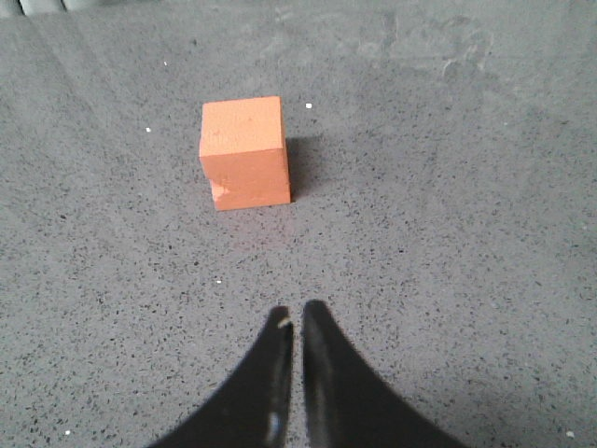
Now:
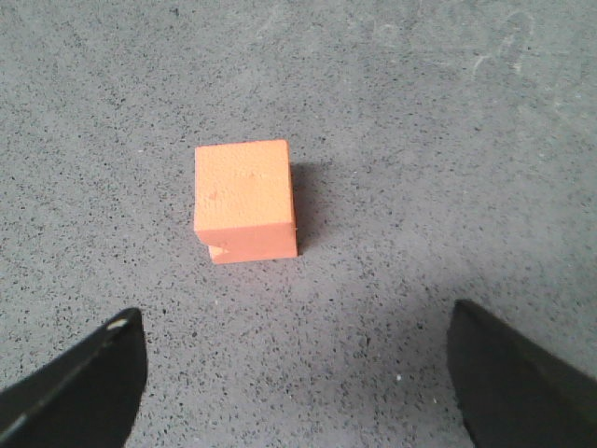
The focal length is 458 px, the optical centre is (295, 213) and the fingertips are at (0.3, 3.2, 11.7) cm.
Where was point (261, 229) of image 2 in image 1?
[256, 156]
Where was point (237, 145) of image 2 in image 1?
[238, 101]
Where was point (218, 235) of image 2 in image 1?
[219, 164]
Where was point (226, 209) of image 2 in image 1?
[226, 141]
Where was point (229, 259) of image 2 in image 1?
[230, 204]
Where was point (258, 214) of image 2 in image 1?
[254, 143]
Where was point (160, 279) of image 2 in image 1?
[168, 223]
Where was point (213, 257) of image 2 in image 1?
[215, 200]
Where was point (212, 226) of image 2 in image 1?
[214, 152]
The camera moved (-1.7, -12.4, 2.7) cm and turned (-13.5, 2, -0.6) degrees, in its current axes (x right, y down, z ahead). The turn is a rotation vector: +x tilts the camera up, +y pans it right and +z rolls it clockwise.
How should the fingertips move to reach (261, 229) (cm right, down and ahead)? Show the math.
Same point in image 1: (256, 156)
Lens distortion: small
Without the rotation = (256, 156) rotated by (13.5, -2, 0.6) degrees = (238, 40)
Disparity in y = 40 - 229 = -189 px
Pixels from centre = 40 - 213 = -173 px
Depth = (focal length * move down - pixels from centre * move ahead) / disparity = (458 * (-12.4) - (-173) * 2.7) / (-189) = (-5679.2 - (-467.1)) / (-189) = -5212.1 / (-189) = 27.6 cm
Right of the camera = (x - centre x) * depth / focal length = (261 - 295) * 27.6 / 458 = -2.0 cm
Down from the camera = (y - centre y) * depth / focal length = (229 - 213) * 27.6 / 458 = 1.0 cm
Offset = (right, down, depth) - fingertips = (-2.0, 1.0, 27.6) - (0.3, 3.2, 11.7) = (-2.3, -2.2, 15.9) cm
Between the fingers? no
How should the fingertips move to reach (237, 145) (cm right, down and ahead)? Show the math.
Same point in image 1: (238, 101)
Lens distortion: small
Without the rotation = (238, 101) rotated by (13.5, -2, 0.6) degrees = (217, -25)
Disparity in y = -25 - 145 = -170 px
Pixels from centre = -25 - 213 = -238 px
Depth = (focal length * move down - pixels from centre * move ahead) / disparity = (458 * (-12.4) - (-238) * 2.7) / (-170) = (-5679.2 - (-642.6)) / (-170) = -5036.6 / (-170) = 29.6 cm
Right of the camera = (x - centre x) * depth / focal length = (237 - 295) * 29.6 / 458 = -3.7 cm
Down from the camera = (y - centre y) * depth / focal length = (145 - 213) * 29.6 / 458 = -4.4 cm
Offset = (right, down, depth) - fingertips = (-3.7, -4.4, 29.6) - (0.3, 3.2, 11.7) = (-4.0, -7.6, 17.9) cm
Between the fingers? no
